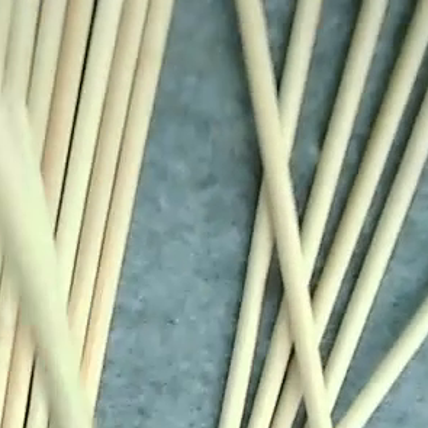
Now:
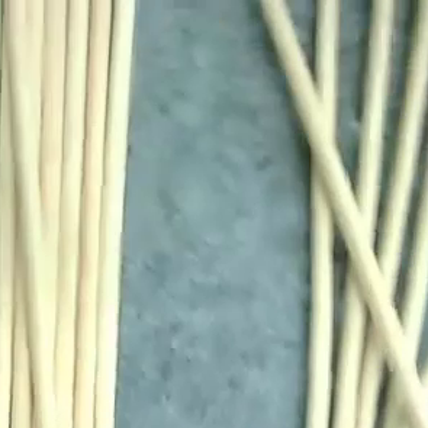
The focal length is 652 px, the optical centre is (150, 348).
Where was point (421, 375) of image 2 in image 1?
[337, 423]
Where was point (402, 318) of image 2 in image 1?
[329, 362]
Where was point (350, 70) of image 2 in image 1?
[317, 81]
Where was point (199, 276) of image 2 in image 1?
[119, 297]
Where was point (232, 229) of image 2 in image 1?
[161, 251]
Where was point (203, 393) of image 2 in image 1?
[110, 420]
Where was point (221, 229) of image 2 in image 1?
[148, 249]
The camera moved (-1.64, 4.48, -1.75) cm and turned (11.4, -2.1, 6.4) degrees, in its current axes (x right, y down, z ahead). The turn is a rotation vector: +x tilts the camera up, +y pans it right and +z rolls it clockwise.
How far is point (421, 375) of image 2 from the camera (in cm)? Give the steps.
Match in image 1: (337, 423)
Lens distortion: small
Corrected for the turn = (337, 423) rotated by (-11.4, 2.1, -6.4) degrees = (387, 536)
Parallax in y = 536 - 375 = 161 px
Pixels from centre = 536 - 348 = 188 px
Depth = (focal length * move down - pixels from centre * move ahead) / parallax = (652 * 4.48 - 188 * (-1.75)) / 161 = (2920.96 - (-329)) / 161 = 3249.96 / 161 = 20.2 cm
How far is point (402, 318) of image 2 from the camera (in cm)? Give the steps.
Match in image 1: (329, 362)
Lens distortion: small
Corrected for the turn = (329, 362) rotated by (-11.4, 2.1, -6.4) degrees = (367, 472)
Parallax in y = 472 - 318 = 154 px
Pixels from centre = 472 - 348 = 124 px
Depth = (focal length * move down - pixels from centre * move ahead) / parallax = (652 * 4.48 - 124 * (-1.75)) / 154 = (2920.96 - (-217)) / 154 = 3137.96 / 154 = 20.4 cm
